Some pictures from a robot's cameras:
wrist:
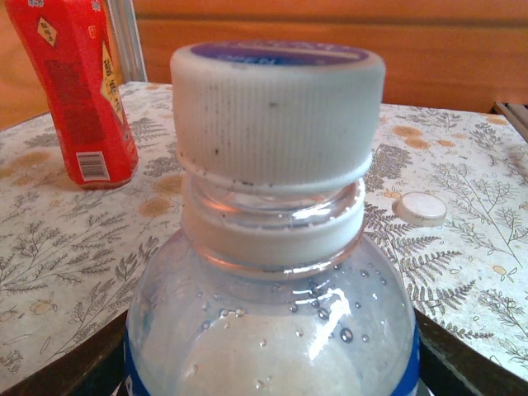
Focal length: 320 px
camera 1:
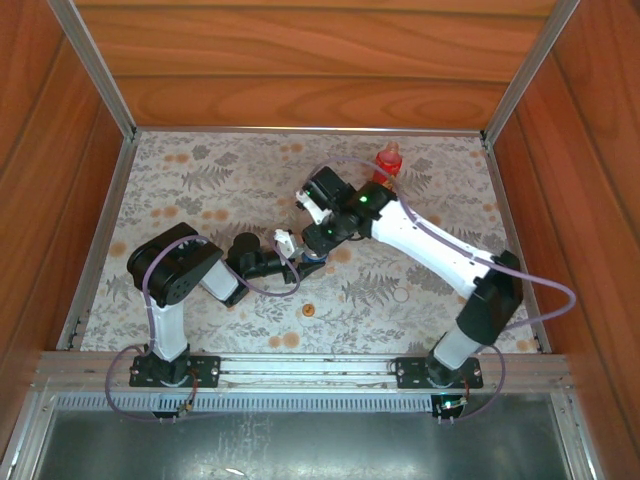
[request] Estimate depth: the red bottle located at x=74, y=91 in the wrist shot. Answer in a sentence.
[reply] The red bottle located at x=74, y=91 in the wrist shot has a depth from the camera of 27.2 cm.
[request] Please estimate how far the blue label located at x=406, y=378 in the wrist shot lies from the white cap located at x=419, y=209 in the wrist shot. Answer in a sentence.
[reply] The white cap located at x=419, y=209 in the wrist shot lies at a distance from the blue label located at x=406, y=378 in the wrist shot of about 24.0 cm.
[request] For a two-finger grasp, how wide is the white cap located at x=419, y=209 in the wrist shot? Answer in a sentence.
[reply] Edge to edge, the white cap located at x=419, y=209 in the wrist shot spans 4.5 cm.
